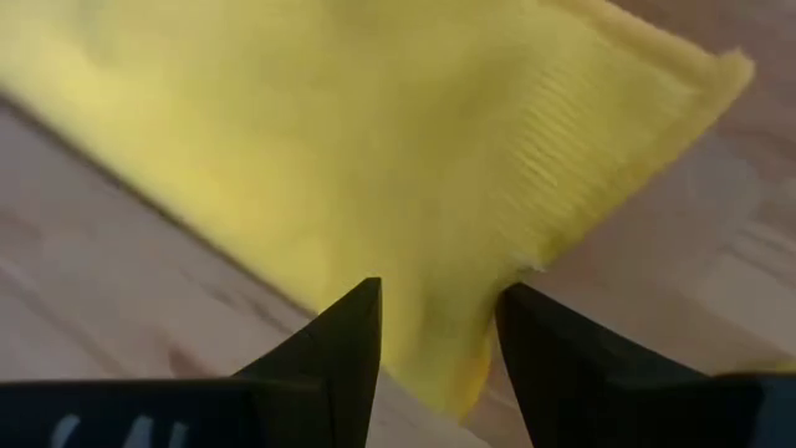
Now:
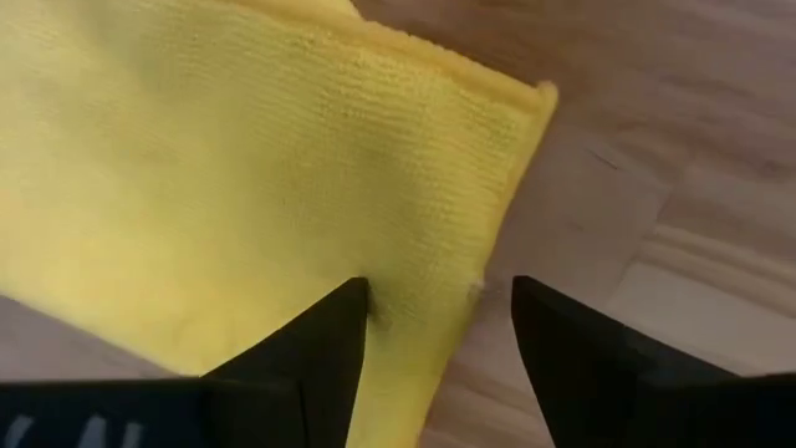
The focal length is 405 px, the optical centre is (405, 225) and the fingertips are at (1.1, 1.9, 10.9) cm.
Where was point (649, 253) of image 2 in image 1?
[738, 247]
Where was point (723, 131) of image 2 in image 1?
out of view
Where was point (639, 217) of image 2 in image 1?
[737, 213]
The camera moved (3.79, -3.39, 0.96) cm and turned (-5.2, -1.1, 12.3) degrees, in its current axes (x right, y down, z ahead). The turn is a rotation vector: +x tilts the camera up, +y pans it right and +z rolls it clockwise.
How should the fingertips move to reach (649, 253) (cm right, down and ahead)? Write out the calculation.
Same point in image 1: (738, 247)
Lens distortion: small
Without the rotation = (738, 247) rotated by (5.2, 1.1, -12.3) degrees = (747, 137)
Shift in y = 137 - 253 = -116 px
Pixels from centre = 137 - 225 = -88 px
Depth = (focal length * move down - pixels from centre * move ahead) / shift = (405 * (-3.39) - (-88) * 0.96) / (-116) = (-1372.95 - (-84.48)) / (-116) = -1288.47 / (-116) = 11.1 cm
Right of the camera = (x - centre x) * depth / focal length = (649 - 405) * 11.1 / 405 = 6.7 cm
Down from the camera = (y - centre y) * depth / focal length = (253 - 225) * 11.1 / 405 = 0.8 cm
From the fingertips = (right, down, depth) - fingertips = (6.7, 0.8, 11.1) - (1.1, 1.9, 10.9) = (5.6, -1.1, 0.2) cm
Between the fingers? no
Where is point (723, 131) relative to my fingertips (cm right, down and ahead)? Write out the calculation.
Same point in image 1: out of view, so can't triangulate
Estimated depth: about 9.1 cm
Right of the camera: about 7.3 cm
Down from the camera: about -2.2 cm
From the fingertips = (right, down, depth) - fingertips = (7.3, -2.2, 9.1) - (1.1, 1.9, 10.9) = (6.2, -4.1, -1.8) cm
Between the fingers? no
